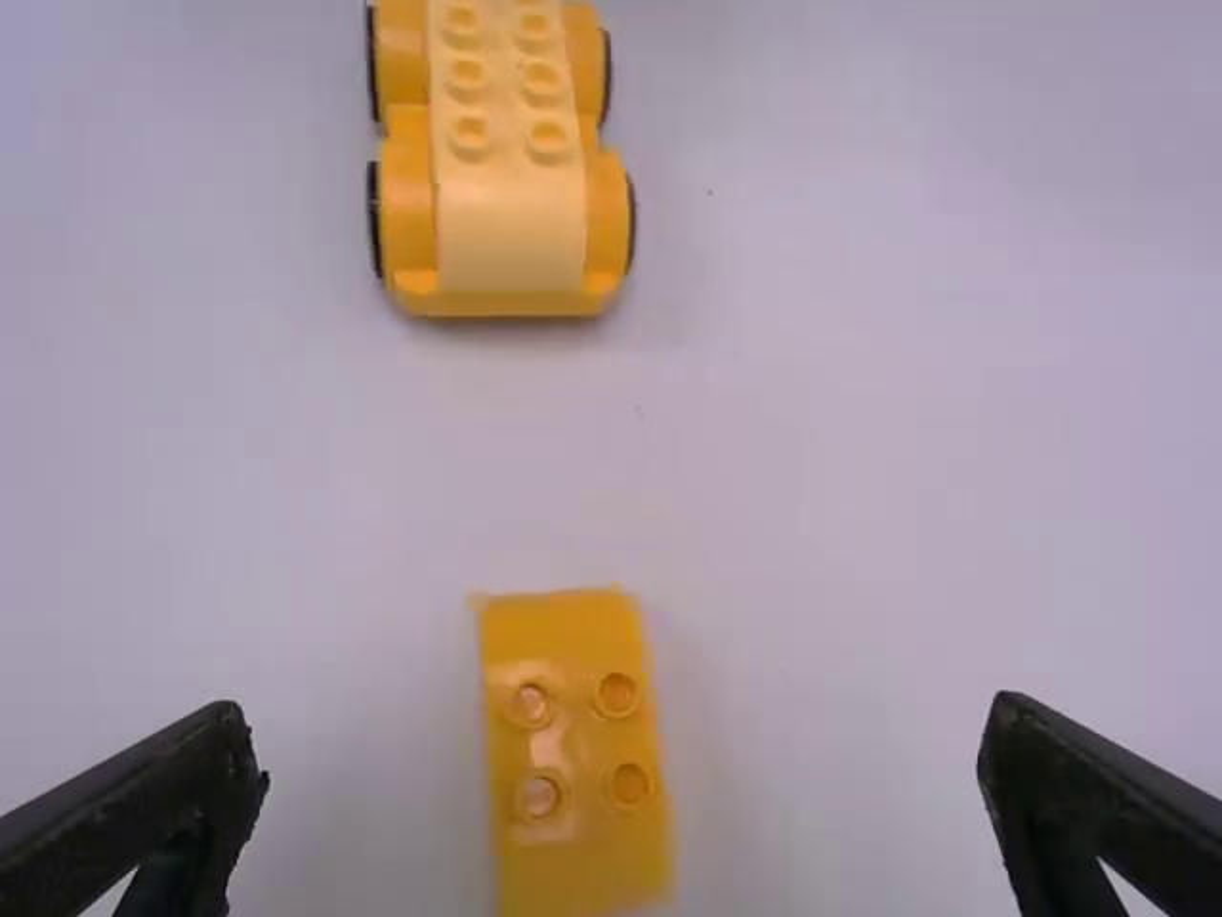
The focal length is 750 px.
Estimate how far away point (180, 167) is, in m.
0.185
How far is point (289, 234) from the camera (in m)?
0.185
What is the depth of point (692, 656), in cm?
16.8
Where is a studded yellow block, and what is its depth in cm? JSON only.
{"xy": [577, 757], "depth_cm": 13.3}
